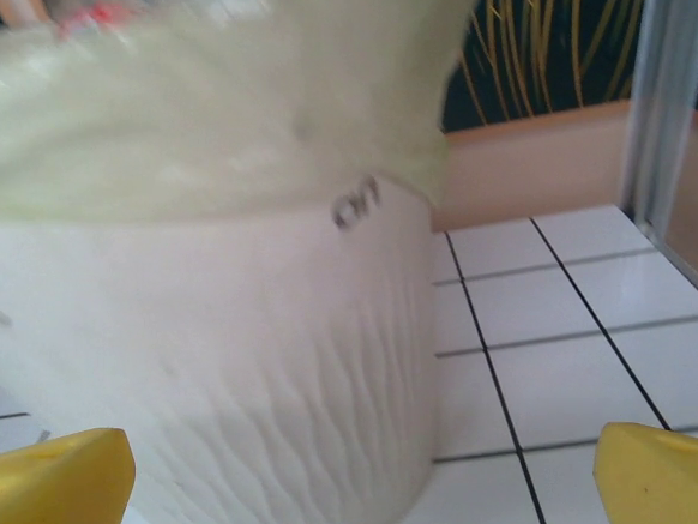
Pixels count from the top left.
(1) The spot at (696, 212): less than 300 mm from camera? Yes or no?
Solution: no
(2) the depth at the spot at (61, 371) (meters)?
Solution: 0.154 m from the camera.
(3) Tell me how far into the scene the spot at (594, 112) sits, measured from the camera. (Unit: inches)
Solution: The depth is 20.1 in.
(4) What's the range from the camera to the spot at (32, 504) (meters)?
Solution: That's 0.066 m.
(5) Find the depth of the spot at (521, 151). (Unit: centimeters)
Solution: The depth is 53.6 cm.
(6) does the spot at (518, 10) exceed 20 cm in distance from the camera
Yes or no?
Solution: yes
